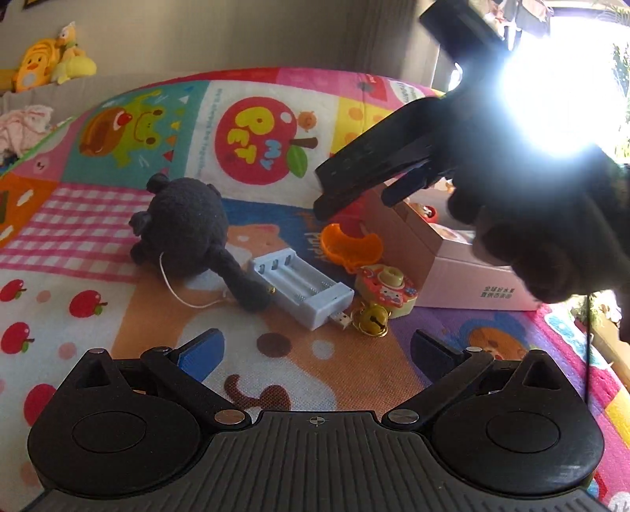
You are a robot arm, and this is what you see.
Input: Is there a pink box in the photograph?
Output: Yes, there is.
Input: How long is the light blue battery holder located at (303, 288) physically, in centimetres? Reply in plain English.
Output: I'd put the light blue battery holder located at (303, 288) at 7.9 centimeters.
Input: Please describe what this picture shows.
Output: A black robotic gripper is positioned over a colourful, cartoon-printed fabric on which a dark plush toy, a pale battery holder, a small bell, an orange plastic item and a pink box are placed, while another dark gripper-like device appears at the upper right.
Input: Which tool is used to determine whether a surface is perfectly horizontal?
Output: A spirit level
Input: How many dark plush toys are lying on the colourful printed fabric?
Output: One
